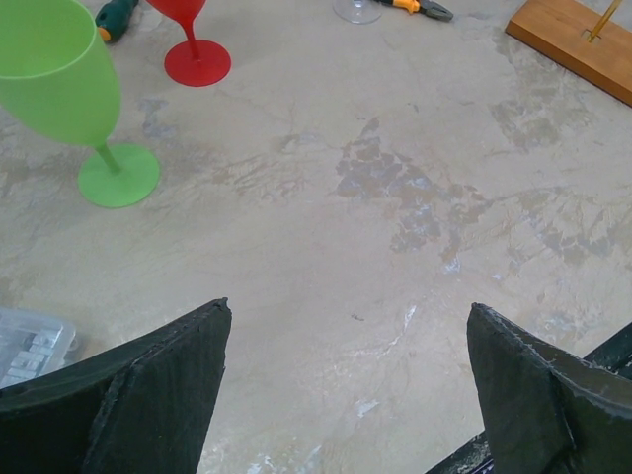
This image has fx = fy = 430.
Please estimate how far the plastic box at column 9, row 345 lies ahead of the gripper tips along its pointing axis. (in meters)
The plastic box at column 9, row 345 lies ahead of the gripper tips, along the gripper axis, by 0.070 meters.
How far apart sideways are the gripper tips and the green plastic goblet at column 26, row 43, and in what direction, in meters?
In the left-right direction, the green plastic goblet at column 26, row 43 is displaced from the claw by 0.244 meters left.
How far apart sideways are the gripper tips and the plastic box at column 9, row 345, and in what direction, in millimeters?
Compared with the fingertips, the plastic box at column 9, row 345 sits off to the side by 261 millimeters left.
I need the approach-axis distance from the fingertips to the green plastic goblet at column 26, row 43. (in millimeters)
The gripper's remaining advance to be level with the green plastic goblet at column 26, row 43 is 232 millimeters.
